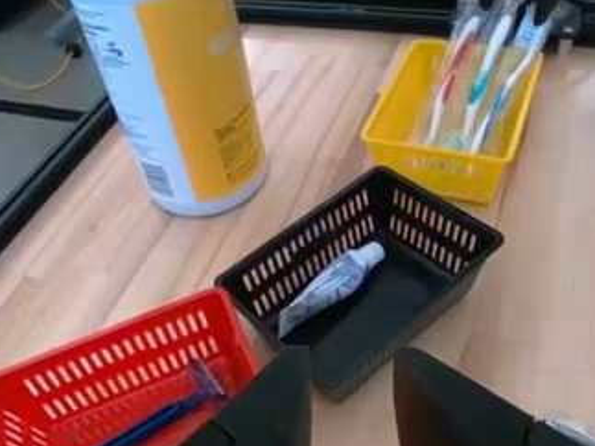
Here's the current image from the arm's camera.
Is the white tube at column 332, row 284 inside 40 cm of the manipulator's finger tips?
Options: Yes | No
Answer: Yes
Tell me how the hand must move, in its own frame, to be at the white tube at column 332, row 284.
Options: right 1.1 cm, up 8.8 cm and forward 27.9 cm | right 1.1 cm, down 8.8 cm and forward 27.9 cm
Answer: right 1.1 cm, down 8.8 cm and forward 27.9 cm
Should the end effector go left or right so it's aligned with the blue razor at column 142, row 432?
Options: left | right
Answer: left
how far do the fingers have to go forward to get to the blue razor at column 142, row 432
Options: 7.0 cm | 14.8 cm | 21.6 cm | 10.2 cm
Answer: 21.6 cm
